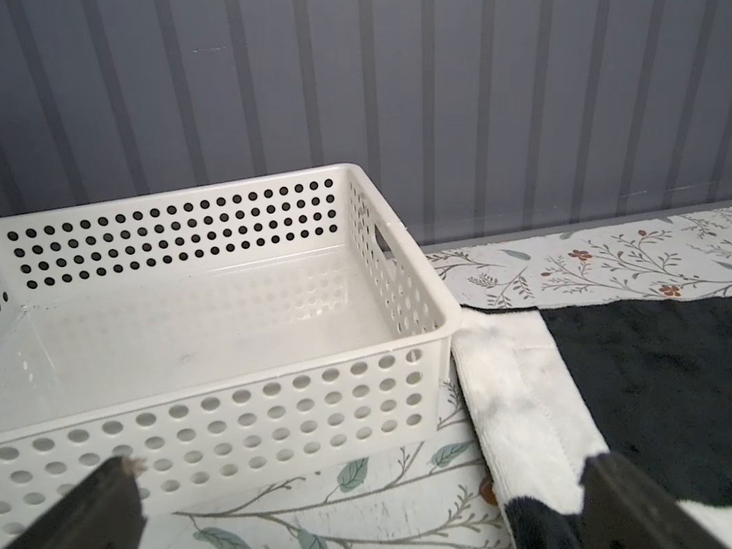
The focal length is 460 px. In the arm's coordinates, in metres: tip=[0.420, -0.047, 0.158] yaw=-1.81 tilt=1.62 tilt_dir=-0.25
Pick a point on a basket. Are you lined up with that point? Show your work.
Basket: at (217, 330)
Where the gripper would land if lowered vertically: below the image
Gap right in the image ≈ -0.128 m
Gap up in the image ≈ 0.239 m
Image right, in the arm's axes = (cos(yaw), sin(yaw)) = (cos(-1.81), sin(-1.81)) = (-0.237, -0.972)
Image up, in the arm's axes = (-sin(yaw), cos(yaw)) = (0.972, -0.237)
Move = gap right · image right + gap up · image up = -0.128 · (-0.237, -0.972) + 0.239 · (0.972, -0.237) = (0.263, 0.068) m
New position = tip + move = (0.420, -0.047) + (0.263, 0.068) = (0.683, 0.021) m
Distance to move = √(0.263² + 0.068²) = 0.272 m
Lined up (within 0.02 m)? 0.272 ≥ 0.02, so no
